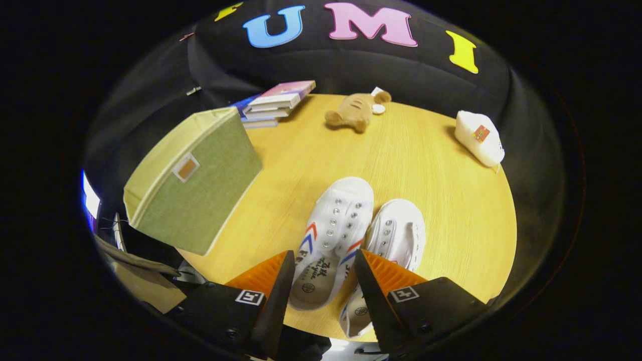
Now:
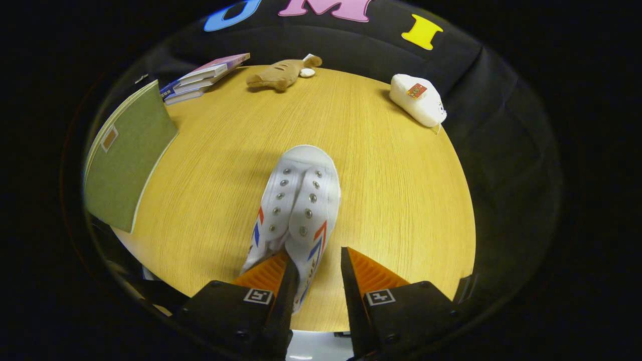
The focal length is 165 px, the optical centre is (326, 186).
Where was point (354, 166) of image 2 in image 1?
[434, 212]
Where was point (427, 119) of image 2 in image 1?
[488, 159]
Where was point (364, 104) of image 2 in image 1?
[435, 145]
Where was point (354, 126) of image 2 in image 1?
[431, 171]
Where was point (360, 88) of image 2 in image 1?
[428, 126]
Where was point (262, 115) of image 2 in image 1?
[350, 158]
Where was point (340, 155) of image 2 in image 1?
[423, 202]
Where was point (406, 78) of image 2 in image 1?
[469, 116]
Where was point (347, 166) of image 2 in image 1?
[429, 212]
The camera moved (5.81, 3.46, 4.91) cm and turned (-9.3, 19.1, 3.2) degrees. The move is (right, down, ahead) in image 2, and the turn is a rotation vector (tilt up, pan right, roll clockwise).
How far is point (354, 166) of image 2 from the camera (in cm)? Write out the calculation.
In image 1: (434, 212)
Lens distortion: too large to triangulate
Depth by eye ≈ 24.5 cm
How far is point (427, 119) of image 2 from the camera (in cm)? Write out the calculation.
In image 1: (488, 159)
Lens distortion: too large to triangulate
Depth by eye ≈ 32.2 cm
